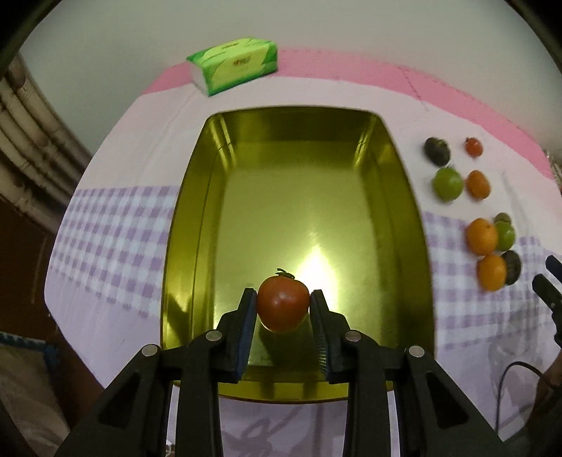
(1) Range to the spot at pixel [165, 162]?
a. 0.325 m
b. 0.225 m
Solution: b.
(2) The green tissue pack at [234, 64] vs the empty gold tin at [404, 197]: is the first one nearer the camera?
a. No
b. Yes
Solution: a.
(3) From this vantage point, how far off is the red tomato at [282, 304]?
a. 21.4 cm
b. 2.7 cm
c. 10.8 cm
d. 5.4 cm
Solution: c.
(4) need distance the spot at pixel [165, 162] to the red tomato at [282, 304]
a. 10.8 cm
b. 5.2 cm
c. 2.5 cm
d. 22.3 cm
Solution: d.
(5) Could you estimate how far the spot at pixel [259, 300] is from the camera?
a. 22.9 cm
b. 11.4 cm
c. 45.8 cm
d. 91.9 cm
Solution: b.
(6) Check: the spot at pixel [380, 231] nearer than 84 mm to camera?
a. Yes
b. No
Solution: b.
